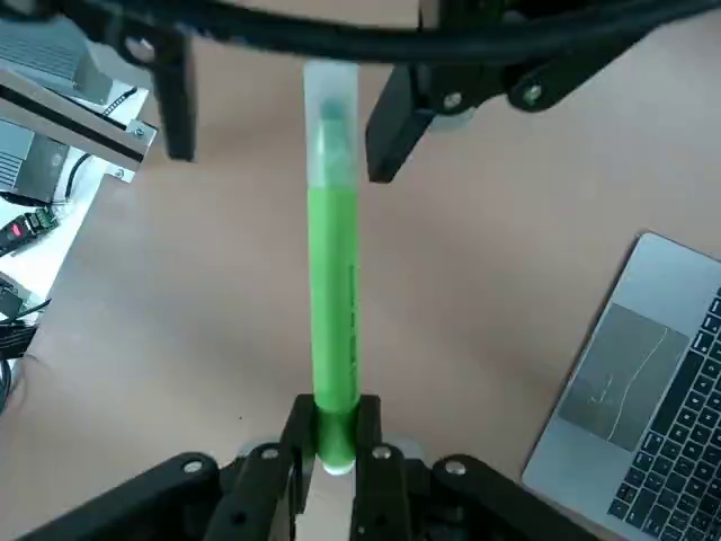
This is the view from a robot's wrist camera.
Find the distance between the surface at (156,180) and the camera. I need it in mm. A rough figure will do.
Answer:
552
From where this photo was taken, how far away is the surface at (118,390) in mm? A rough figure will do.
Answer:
549
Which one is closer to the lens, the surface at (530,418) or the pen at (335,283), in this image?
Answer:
pen at (335,283)
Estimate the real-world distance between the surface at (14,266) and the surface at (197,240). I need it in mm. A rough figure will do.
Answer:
277
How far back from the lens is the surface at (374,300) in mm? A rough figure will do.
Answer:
508
